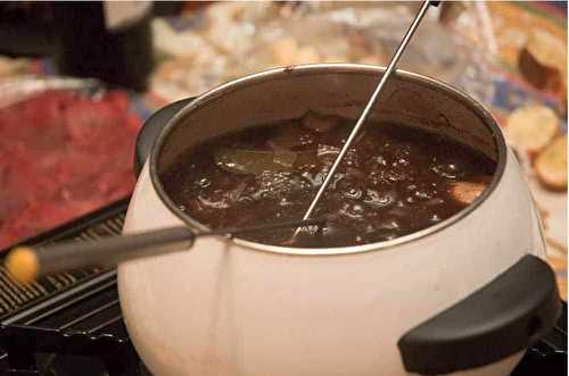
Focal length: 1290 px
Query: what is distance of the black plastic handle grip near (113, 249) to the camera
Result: About 20.1 in.
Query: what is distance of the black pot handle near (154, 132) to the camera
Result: About 26.1 in.
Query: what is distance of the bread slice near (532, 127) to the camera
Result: About 39.1 in.
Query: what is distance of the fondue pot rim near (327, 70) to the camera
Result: About 25.9 in.
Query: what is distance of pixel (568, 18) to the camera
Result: About 44.2 in.
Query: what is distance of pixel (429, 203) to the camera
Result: About 24.5 in.
